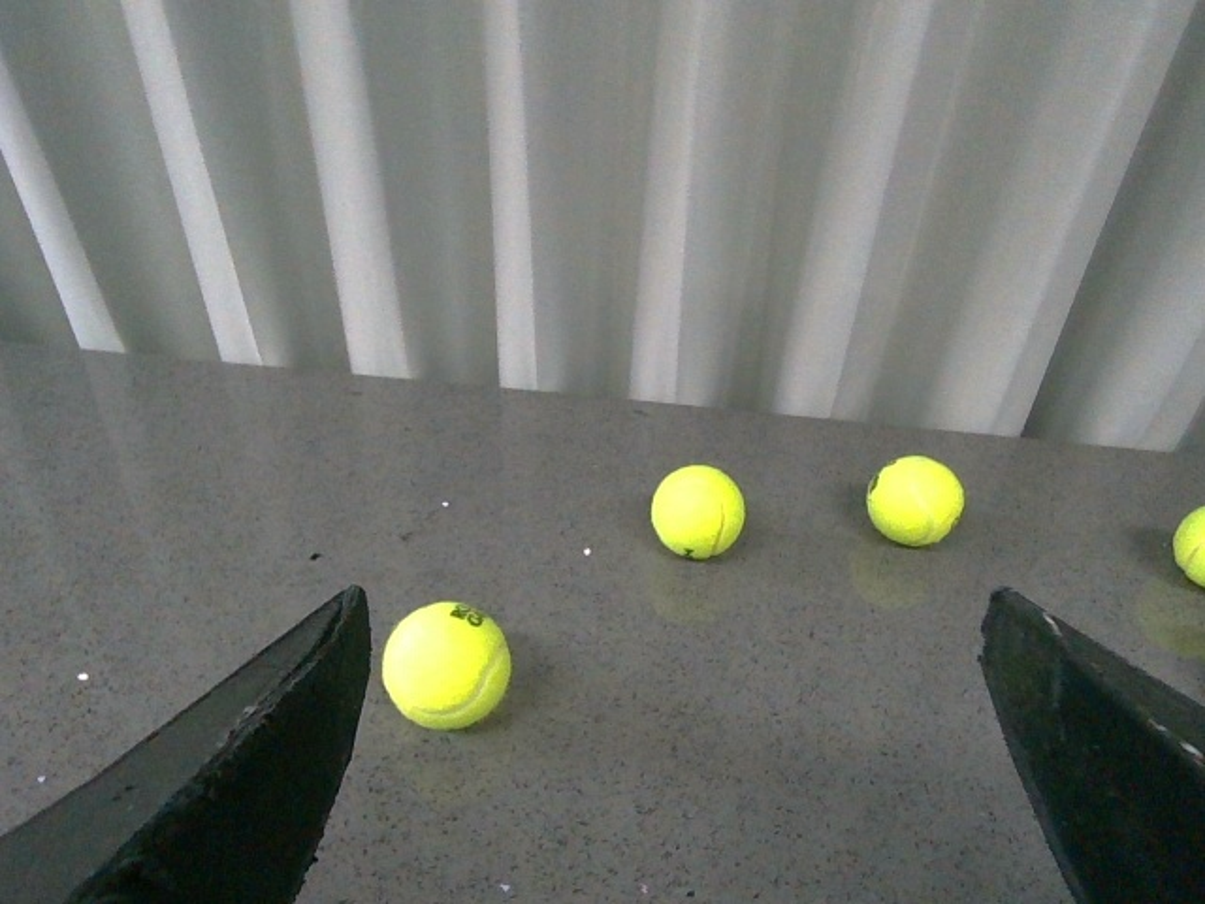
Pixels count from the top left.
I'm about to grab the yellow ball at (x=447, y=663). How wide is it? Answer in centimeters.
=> My estimate is 6cm.
